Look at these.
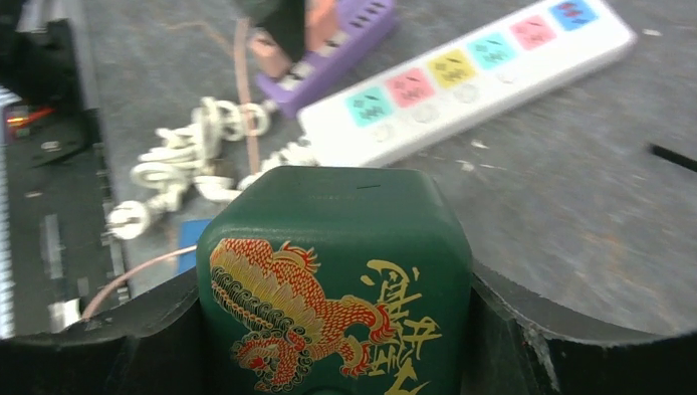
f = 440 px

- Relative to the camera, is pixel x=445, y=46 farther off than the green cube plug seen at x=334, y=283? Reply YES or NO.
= YES
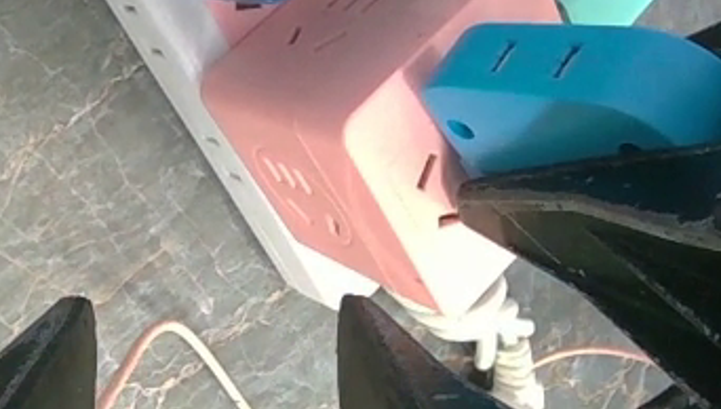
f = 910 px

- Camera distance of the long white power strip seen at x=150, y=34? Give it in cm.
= 22
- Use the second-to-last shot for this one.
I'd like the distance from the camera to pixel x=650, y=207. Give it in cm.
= 36
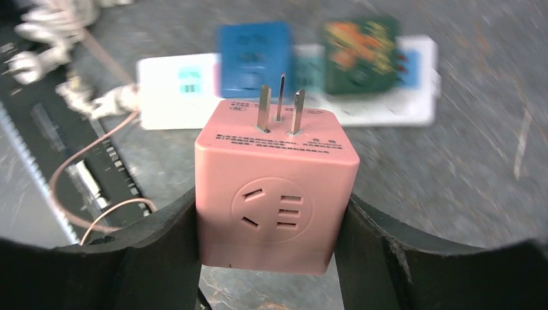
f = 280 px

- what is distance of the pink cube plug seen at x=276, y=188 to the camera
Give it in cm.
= 10
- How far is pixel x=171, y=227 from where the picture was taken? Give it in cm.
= 9
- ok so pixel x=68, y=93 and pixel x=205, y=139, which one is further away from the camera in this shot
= pixel x=68, y=93
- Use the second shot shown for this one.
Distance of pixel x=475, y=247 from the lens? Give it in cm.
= 20
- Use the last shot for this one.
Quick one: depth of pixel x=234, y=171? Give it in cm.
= 10
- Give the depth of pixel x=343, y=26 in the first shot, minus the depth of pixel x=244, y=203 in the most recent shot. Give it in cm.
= 33
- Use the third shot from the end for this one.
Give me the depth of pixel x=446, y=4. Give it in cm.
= 46
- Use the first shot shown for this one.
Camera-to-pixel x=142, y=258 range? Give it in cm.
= 41
